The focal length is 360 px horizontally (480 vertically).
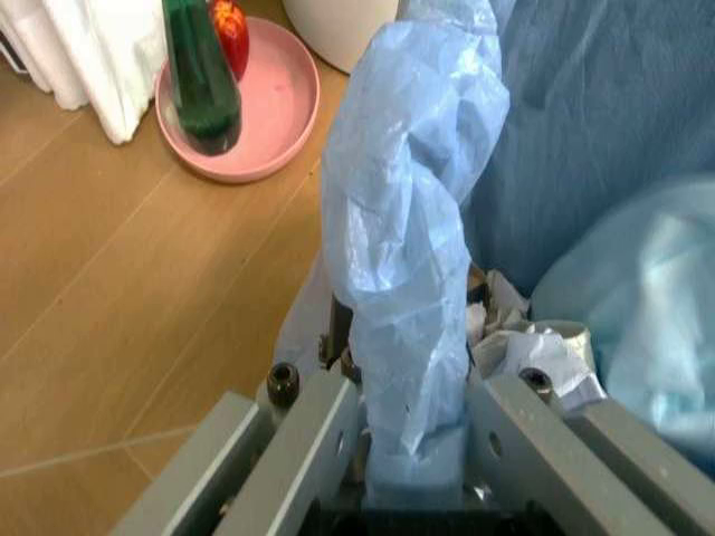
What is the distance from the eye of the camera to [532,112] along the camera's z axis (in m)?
0.183

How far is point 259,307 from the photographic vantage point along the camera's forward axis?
0.414 m

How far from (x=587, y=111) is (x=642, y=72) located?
0.074 ft

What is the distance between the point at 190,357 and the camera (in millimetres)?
388

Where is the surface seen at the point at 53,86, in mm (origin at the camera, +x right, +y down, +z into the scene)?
(-374, -170, 447)

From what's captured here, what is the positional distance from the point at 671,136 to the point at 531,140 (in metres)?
0.056

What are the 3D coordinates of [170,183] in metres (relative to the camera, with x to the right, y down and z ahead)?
(-0.230, -0.080, 0.453)

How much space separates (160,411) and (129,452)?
0.038 m

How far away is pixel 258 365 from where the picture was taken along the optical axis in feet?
1.289

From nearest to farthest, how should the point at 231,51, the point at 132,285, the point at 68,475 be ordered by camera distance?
1. the point at 68,475
2. the point at 132,285
3. the point at 231,51

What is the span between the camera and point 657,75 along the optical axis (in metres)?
0.149

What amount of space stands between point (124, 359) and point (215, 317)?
9.5 centimetres

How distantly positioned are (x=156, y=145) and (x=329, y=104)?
23.5 cm

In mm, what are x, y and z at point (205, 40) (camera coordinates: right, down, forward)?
(-160, -184, 388)

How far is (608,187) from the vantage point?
0.579 feet

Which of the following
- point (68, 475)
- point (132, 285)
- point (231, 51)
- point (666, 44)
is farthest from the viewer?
point (231, 51)

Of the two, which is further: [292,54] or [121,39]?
[292,54]

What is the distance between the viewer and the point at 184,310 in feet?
1.324

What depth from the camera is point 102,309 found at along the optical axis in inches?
15.49

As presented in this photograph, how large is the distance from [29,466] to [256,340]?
0.731ft

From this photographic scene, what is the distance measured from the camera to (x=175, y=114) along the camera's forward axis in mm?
461

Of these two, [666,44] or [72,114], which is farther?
[72,114]
